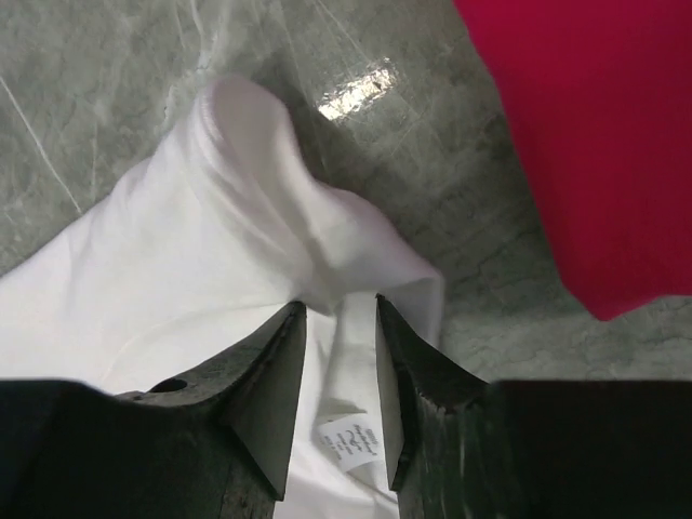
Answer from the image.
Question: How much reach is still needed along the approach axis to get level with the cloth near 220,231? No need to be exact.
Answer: 3 centimeters

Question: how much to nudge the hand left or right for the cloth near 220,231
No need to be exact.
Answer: 5 centimeters to the left

